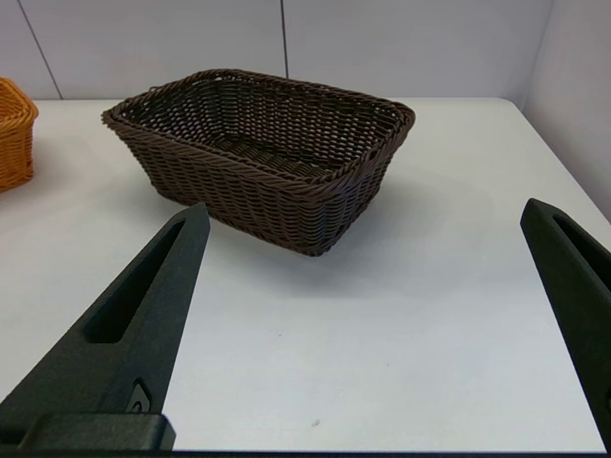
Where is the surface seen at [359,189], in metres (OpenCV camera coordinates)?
(0.050, -0.036, 0.374)

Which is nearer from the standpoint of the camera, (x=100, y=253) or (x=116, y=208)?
(x=100, y=253)

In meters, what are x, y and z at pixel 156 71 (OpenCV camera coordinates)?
(-0.259, -0.276, 0.732)

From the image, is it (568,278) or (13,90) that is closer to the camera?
(568,278)

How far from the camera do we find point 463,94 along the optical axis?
0.702 meters

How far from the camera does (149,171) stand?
0.463m

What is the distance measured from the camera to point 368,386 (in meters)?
0.287

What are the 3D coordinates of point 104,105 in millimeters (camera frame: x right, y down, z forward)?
(-361, -223, 756)

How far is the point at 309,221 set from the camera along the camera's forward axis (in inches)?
14.07

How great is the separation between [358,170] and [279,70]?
439 millimetres

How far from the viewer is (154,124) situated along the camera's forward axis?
0.491 m

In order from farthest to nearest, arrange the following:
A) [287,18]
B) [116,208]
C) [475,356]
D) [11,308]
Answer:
[287,18], [116,208], [11,308], [475,356]

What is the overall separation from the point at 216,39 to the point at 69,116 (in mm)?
288

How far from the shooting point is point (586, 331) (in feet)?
0.287

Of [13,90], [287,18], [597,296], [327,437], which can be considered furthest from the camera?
[287,18]

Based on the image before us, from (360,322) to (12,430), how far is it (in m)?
0.286

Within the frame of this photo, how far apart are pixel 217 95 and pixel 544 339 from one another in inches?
18.53

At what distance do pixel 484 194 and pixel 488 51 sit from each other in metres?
0.323

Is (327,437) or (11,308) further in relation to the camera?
(11,308)

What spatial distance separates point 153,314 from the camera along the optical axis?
0.278ft

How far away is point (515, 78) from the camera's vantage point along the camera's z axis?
0.675 m

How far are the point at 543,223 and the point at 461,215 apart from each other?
349 millimetres

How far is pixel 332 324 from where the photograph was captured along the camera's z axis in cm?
33.4
